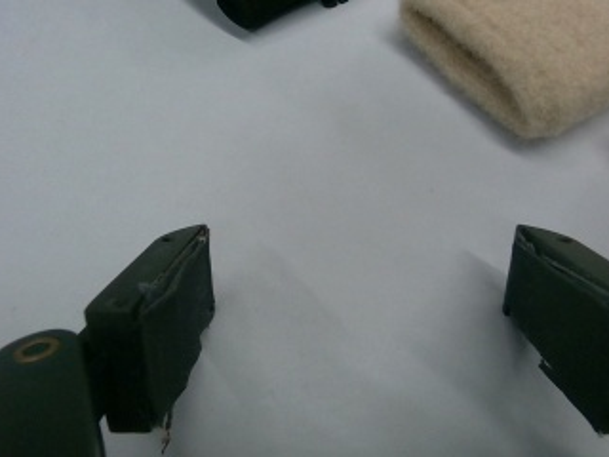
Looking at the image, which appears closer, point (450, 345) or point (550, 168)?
point (450, 345)

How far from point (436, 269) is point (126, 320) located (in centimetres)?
7.8

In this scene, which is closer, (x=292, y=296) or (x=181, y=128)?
(x=292, y=296)

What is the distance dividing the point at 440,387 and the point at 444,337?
0.012 meters

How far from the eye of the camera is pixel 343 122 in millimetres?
134

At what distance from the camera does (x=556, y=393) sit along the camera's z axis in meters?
0.094

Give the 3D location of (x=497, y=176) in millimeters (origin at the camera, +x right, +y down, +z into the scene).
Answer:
(59, -16, 122)

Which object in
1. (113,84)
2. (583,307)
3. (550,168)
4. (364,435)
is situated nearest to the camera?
(583,307)

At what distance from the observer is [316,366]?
0.100 m

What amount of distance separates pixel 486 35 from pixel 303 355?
10.9 centimetres

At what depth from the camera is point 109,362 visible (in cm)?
6.4

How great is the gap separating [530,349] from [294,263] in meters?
0.063

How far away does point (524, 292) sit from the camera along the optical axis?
83 millimetres

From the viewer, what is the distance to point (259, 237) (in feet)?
0.383

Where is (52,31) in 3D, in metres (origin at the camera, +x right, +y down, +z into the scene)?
(-0.097, -0.076, 0.163)

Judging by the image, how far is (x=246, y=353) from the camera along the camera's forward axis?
0.336ft

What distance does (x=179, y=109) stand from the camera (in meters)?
0.141

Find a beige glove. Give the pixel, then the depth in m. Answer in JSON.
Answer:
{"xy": [539, 58], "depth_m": 0.118}
